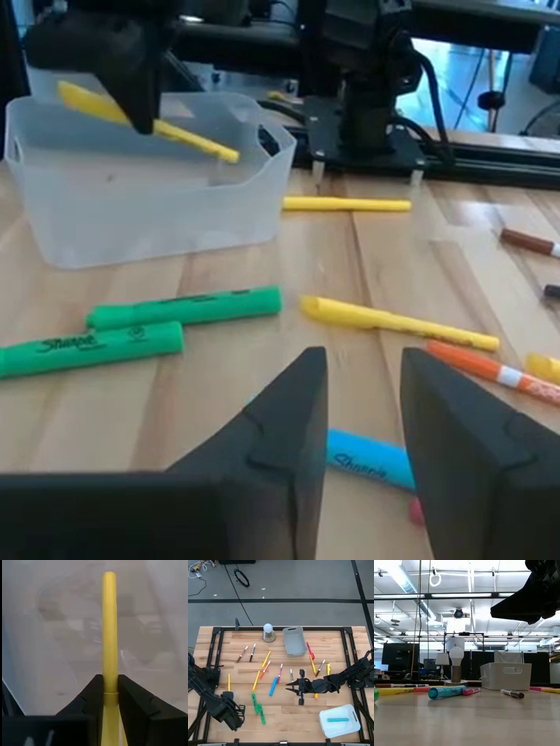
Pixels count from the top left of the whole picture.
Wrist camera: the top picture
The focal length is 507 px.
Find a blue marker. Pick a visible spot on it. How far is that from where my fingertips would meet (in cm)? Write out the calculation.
Where the fingertips would meet: pixel (370, 369), depth ≈ 10.9 cm
Blue marker: pixel (363, 464), depth ≈ 24.3 cm
Ahead = object depth - fingertip depth = 24.3 - 10.9 = 13.4 cm
Right of the fingertips ≈ 1.0 cm
Down from the fingertips ≈ 6.9 cm
Straight-line distance = √(ahead² + right² + down²) = √(13.4² + 1.0² + 6.9²) = 15.1 cm
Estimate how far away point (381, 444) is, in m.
0.249
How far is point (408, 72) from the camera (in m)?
0.496
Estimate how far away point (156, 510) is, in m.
0.035
